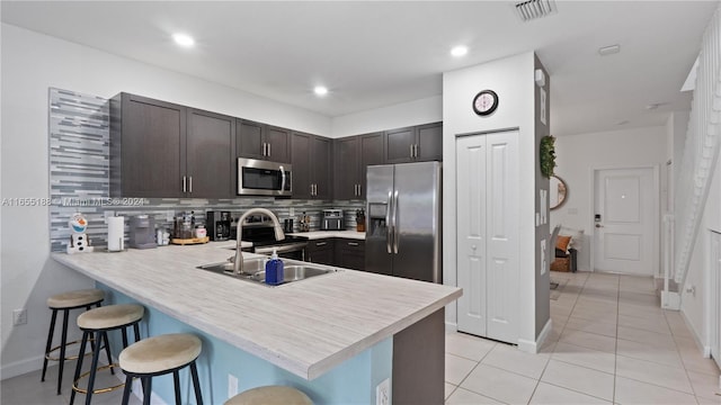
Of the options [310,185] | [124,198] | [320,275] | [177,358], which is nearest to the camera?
[177,358]

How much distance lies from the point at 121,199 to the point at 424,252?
2.98m

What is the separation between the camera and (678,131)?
4742 mm

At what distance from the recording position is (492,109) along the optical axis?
3.20 meters

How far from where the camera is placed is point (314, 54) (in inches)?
123

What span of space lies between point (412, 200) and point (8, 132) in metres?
3.44

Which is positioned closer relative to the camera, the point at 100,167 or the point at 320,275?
the point at 320,275

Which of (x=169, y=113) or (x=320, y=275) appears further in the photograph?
(x=169, y=113)

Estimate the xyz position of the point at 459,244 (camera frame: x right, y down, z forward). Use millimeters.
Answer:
(1005, 431, 3453)

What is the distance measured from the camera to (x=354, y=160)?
4805mm

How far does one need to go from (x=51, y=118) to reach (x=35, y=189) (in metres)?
0.59

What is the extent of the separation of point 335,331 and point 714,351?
11.3ft

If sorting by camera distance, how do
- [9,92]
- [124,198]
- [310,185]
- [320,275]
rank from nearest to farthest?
[320,275], [9,92], [124,198], [310,185]

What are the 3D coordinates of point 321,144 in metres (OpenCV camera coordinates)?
(-0.56, -0.84, 4.89)

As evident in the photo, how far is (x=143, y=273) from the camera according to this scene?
2023mm

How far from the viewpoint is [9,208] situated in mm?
2604

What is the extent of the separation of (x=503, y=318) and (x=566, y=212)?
450cm

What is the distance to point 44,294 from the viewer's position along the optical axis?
9.08 ft

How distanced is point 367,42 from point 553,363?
10.2 feet

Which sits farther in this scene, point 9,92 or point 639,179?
point 639,179

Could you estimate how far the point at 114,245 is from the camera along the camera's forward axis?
284 cm

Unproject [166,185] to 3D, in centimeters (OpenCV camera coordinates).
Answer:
(-182, -16, 317)

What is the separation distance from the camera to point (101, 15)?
2461mm
